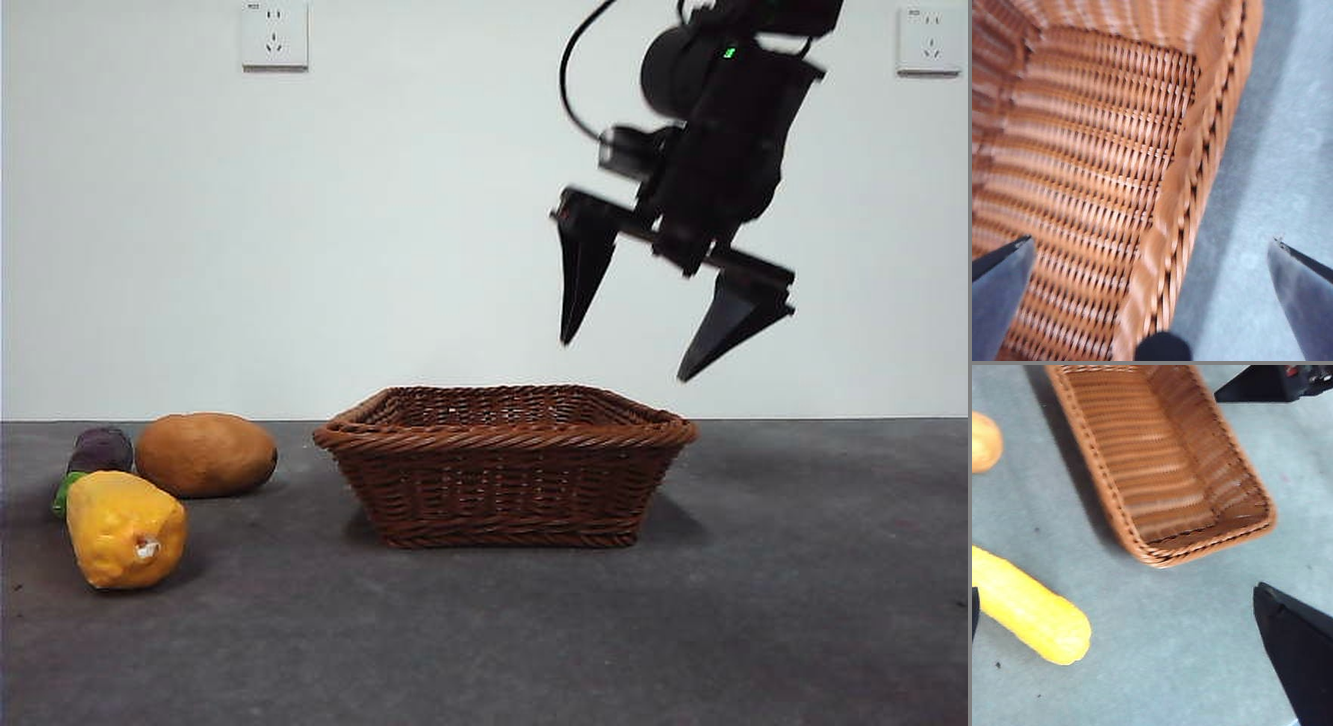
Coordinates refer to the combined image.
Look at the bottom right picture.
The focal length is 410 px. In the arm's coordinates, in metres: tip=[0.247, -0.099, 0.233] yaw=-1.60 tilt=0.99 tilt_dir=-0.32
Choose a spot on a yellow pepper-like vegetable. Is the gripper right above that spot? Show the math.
Yellow pepper-like vegetable: at (1014, 602)
Where the gripper would land: (1002, 701)
Error right in the image ≈ -0.007 m (measured parallel to the ground, though from here the point appears right of the landing spot)
Error up in the image ≈ 0.061 m
Image right, in the arm's axes = (cos(yaw), sin(yaw)) = (cos(-1.60), sin(-1.60)) = (-0.029, -1.000)
Image up, in the arm's axes = (-sin(yaw), cos(yaw)) = (1.000, -0.029)
Move = error right × image right + error up × image up = -0.007 × (-0.029, -1.000) + 0.061 × (1.000, -0.029) = (0.061, 0.005) m
Target = tip + move = (0.247, -0.099) + (0.061, 0.005) = (0.308, -0.094) m
Distance to move = √(0.061² + 0.005²) = 0.061 m
Lined up (within 0.02 m)? 0.061 ≥ 0.02, so no
